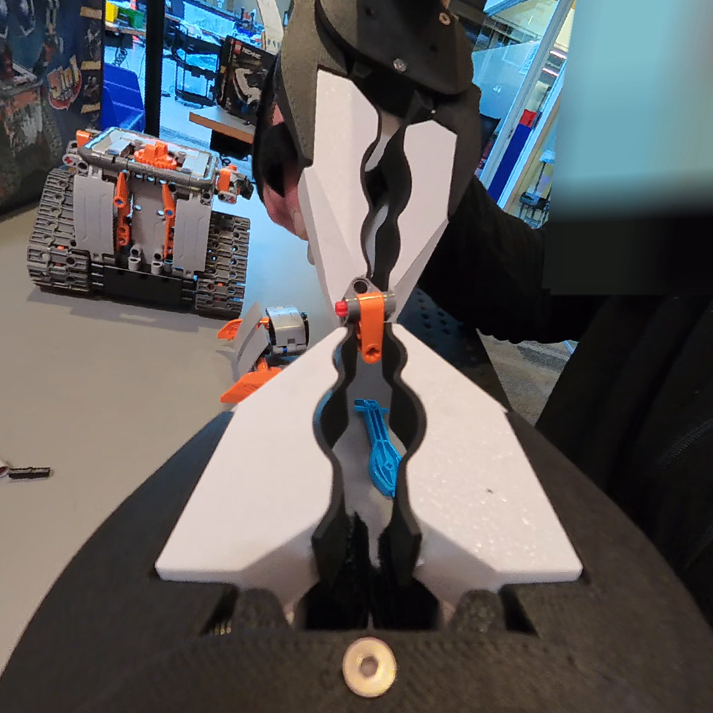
From the viewpoint of this photo, pixel (213, 429) is 9.0 centimetres away.
From where the picture was taken, pixel (33, 562) is about 19.1 centimetres away.
Between pixel (532, 212) and pixel (137, 708), the one closer to the camera is pixel (137, 708).
Pixel (175, 22) sits 467.3 centimetres from the camera.
As the crow flies, pixel (33, 562) to pixel (175, 22) is 597.2 centimetres.
Along the camera's viewing axis, pixel (149, 619) is 5.7 centimetres out.
The straight-line distance between pixel (532, 212) and pixel (149, 619) is 486.2 centimetres.
